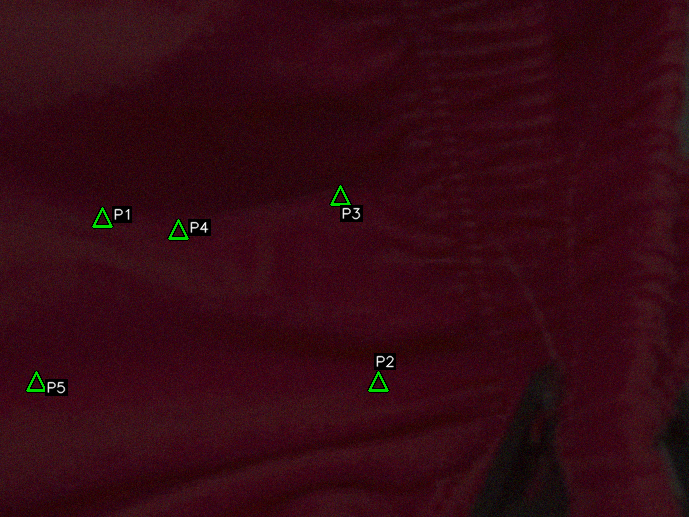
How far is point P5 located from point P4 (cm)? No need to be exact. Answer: approximately 3 centimetres
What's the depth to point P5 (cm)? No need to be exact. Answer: approximately 13 centimetres
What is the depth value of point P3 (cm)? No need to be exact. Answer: approximately 13 centimetres
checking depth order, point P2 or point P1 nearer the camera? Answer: point P2
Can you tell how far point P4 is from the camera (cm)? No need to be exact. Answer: approximately 13 centimetres
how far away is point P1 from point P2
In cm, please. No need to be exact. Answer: approximately 5 centimetres
